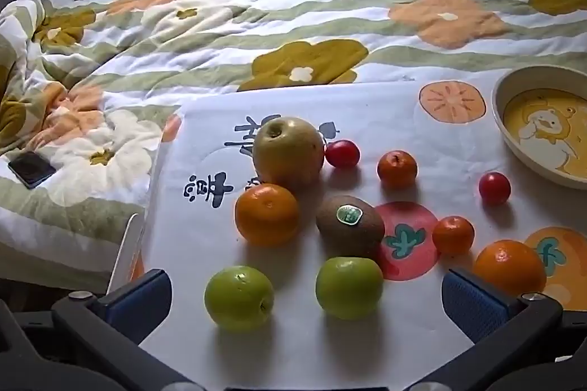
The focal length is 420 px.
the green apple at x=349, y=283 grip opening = 5.2 centimetres
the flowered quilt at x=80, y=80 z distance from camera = 101.4 centimetres
